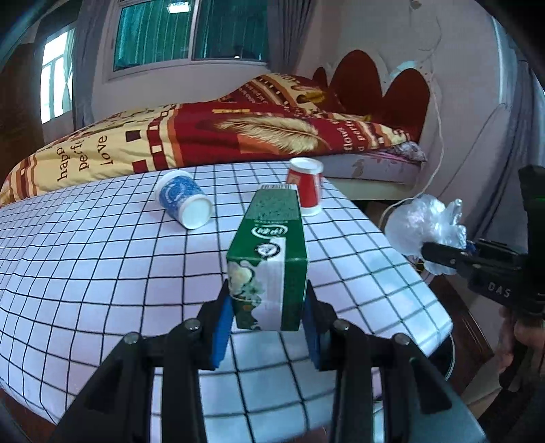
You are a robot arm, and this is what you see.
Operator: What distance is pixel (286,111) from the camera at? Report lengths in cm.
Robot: approximately 86.7 centimeters
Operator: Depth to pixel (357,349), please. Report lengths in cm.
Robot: approximately 5.8 centimeters
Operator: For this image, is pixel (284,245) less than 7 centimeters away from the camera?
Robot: no
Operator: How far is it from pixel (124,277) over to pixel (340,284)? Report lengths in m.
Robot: approximately 0.264 meters
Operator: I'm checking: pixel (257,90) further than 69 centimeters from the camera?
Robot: yes
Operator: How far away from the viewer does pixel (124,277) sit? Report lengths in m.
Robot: approximately 0.210 meters
